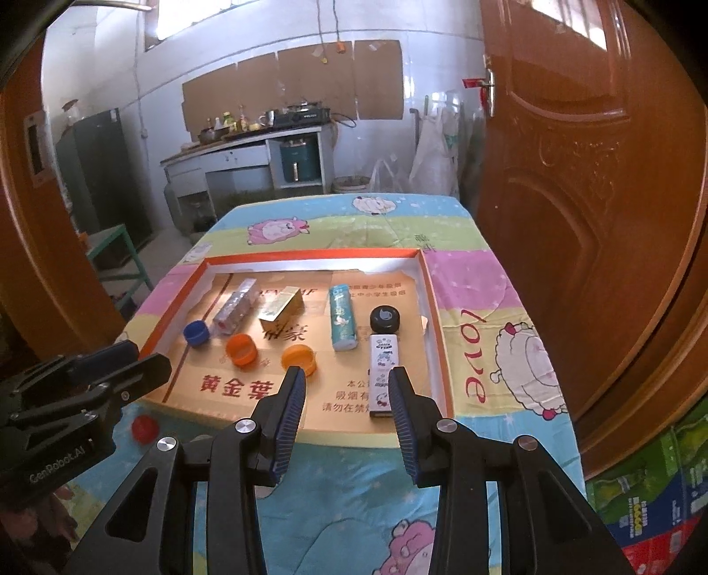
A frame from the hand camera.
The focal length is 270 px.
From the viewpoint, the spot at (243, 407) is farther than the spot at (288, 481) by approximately five centimetres.
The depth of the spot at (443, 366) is twenty centimetres.
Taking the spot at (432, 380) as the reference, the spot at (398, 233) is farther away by twenty-one centimetres.
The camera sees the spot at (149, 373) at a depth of twelve centimetres.
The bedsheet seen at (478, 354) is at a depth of twenty-four centimetres.
